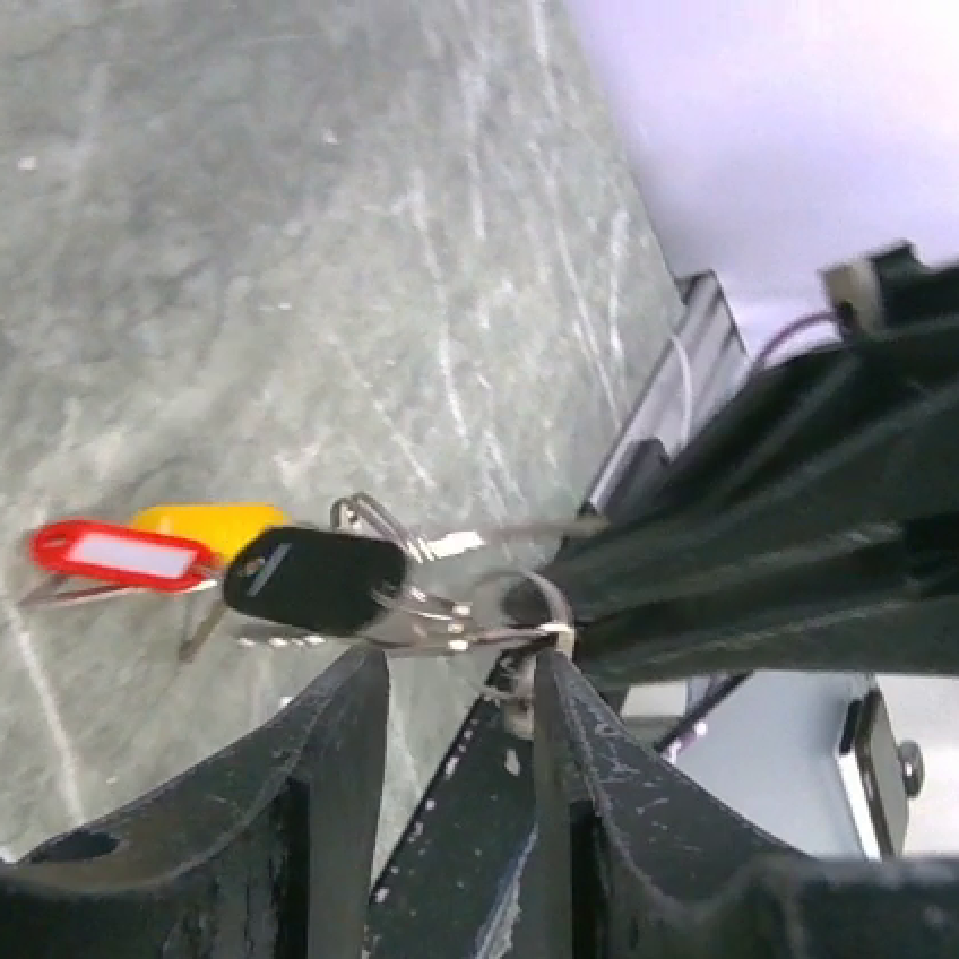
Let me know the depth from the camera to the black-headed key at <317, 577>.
19.2 centimetres
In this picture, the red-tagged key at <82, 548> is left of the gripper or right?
left
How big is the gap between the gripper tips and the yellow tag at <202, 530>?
14.7 centimetres
